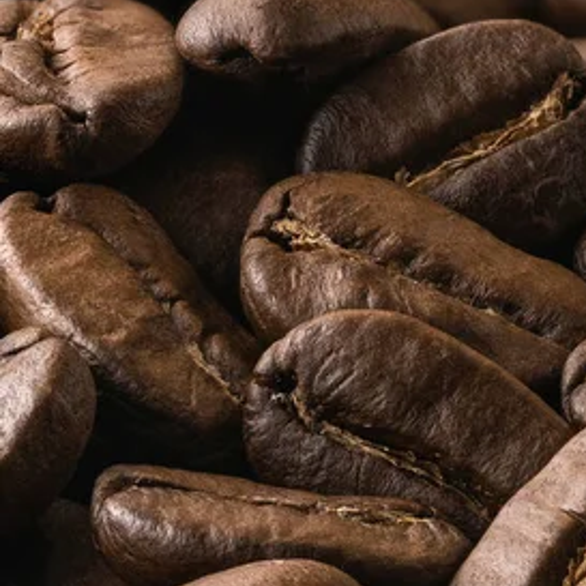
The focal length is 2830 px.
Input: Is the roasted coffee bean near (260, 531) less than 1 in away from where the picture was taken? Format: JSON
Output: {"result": false}
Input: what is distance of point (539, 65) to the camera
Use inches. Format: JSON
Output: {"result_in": 4.0}
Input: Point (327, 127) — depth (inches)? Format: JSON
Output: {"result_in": 3.9}
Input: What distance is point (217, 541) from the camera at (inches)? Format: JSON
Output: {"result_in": 3.3}
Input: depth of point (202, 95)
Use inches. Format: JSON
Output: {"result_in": 4.0}
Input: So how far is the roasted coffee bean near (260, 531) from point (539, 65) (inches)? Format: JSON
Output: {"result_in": 1.0}
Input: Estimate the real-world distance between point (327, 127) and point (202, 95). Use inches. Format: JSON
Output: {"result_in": 0.2}
